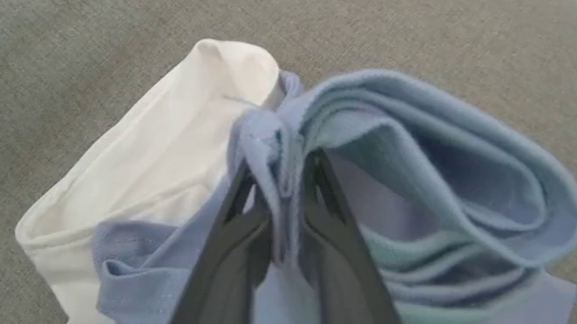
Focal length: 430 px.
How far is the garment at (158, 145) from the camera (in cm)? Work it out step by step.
Physical span ≈ 17.1 cm
Opposite edges: (53, 291), (235, 41)
Span in the image = √((235 - 53)² + (291 - 41)²) = 309 px
Distance from the camera = focal length × physical span / span in the image = 430 × 17.1 / 309 = 23.8 cm
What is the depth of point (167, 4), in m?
0.302
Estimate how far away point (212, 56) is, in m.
0.265
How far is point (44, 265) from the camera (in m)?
0.230
